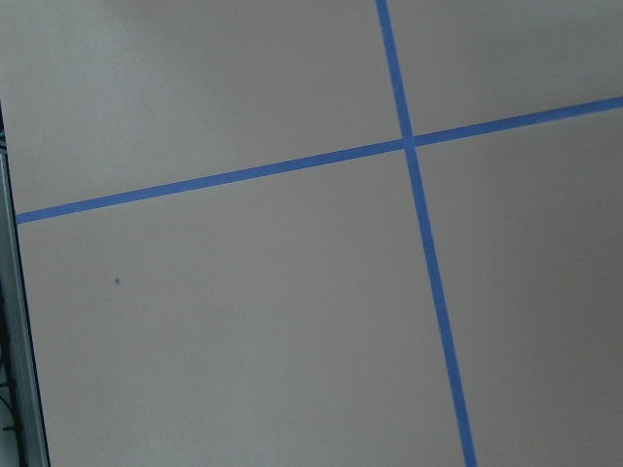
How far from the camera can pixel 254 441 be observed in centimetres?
42.3

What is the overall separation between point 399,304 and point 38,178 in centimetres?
38.1

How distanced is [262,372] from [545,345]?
10.07 inches

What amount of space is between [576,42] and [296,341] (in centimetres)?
37.3

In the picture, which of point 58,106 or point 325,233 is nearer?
point 325,233

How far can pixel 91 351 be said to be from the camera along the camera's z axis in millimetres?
445

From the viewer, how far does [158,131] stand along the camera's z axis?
0.447 m

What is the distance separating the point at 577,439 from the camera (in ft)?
1.285

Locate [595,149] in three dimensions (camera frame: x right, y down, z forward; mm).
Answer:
(251, -77, 400)

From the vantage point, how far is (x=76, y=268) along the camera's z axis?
0.451m

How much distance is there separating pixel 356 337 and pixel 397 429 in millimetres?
90

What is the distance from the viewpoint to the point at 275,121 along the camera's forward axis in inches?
17.06

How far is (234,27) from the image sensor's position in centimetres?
44.2

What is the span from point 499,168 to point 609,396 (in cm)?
22.0

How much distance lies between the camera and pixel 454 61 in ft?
1.368

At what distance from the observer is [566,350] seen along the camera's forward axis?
396 mm

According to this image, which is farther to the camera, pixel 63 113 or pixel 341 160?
pixel 63 113

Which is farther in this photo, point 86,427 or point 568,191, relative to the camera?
point 86,427

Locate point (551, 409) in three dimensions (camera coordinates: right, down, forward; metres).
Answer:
(0.210, 0.152, 0.395)

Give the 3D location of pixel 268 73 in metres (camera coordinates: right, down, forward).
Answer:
(-0.042, -0.157, 0.436)

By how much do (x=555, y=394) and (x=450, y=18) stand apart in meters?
0.352
